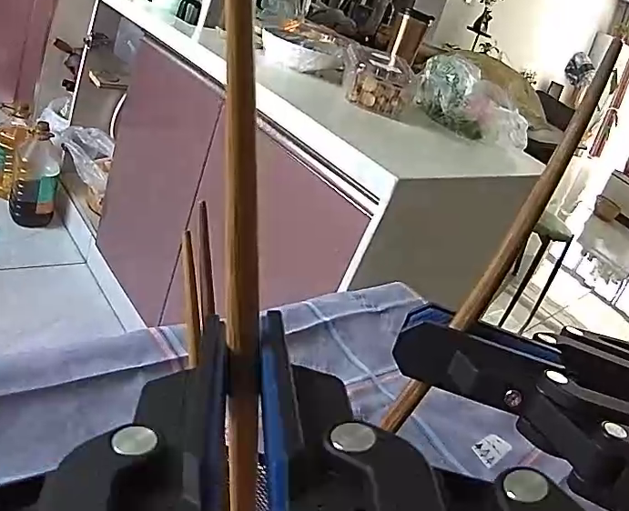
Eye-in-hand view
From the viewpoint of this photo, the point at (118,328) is 146.1 cm away.
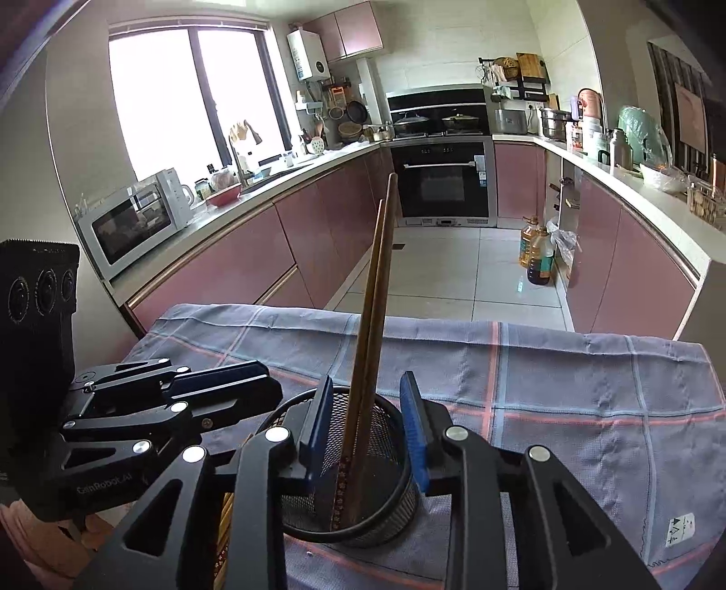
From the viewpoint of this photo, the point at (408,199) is 222.0 cm away.
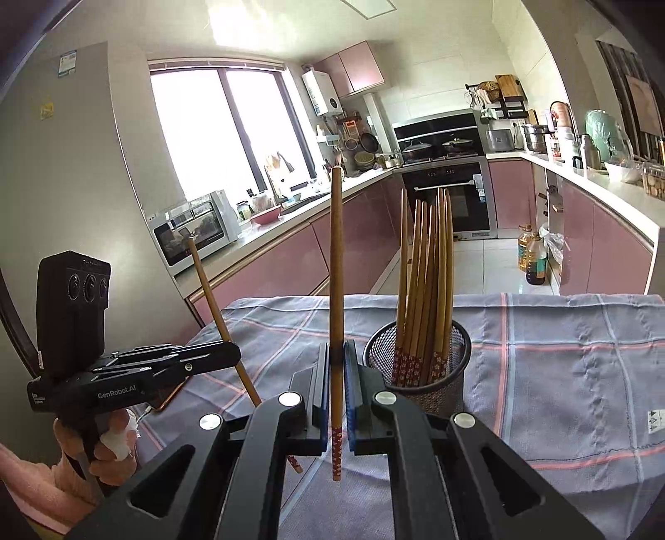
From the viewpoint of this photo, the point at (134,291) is 51.1 cm away.
